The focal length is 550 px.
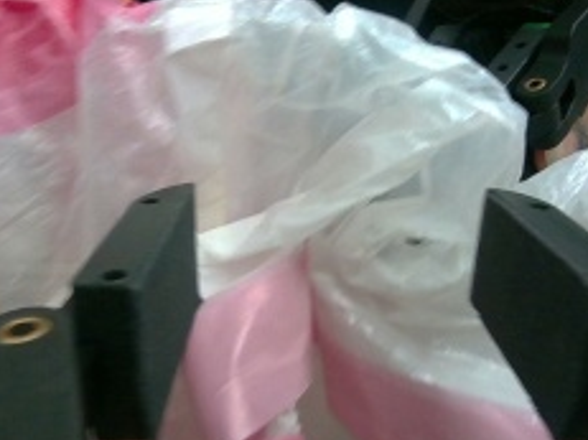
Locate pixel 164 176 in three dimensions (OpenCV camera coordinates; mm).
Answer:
(-38, -13, 161)

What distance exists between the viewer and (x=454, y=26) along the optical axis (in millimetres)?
196

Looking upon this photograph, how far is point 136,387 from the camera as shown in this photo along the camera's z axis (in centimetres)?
7.6

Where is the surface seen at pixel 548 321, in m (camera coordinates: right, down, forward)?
(0.037, 0.015, 0.081)

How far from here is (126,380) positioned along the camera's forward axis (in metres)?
0.08

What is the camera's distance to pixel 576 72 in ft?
0.54

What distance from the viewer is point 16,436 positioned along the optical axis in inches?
2.10

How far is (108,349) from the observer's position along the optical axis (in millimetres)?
75

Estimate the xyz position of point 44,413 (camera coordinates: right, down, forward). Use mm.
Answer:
(-25, 20, 56)

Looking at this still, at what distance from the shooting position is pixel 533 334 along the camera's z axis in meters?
0.09

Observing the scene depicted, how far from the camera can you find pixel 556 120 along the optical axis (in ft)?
0.53

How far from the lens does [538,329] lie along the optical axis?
84mm
